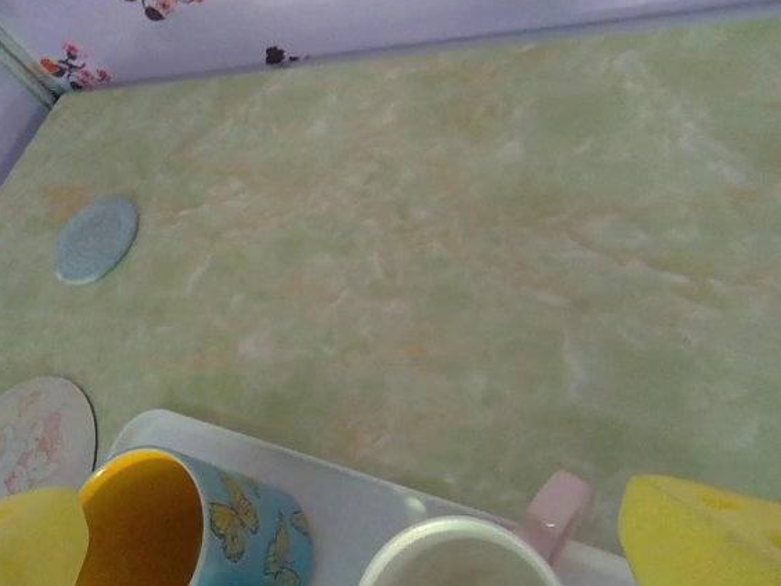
After mirroring the image top-to-bottom, on which side of the gripper, left or right, would the white cup at (453, 571) sit? Answer: right
If a box is put right beside the white cup at (453, 571) on its left-hand side in the picture, is it horizontally closer to the butterfly cup at (176, 513) than the white cup at (453, 571) is? Answer: yes
If you had to nudge the butterfly cup at (176, 513) out of the gripper's reach, which direction, right or left, in the camera frame would you nudge it? Answer: left
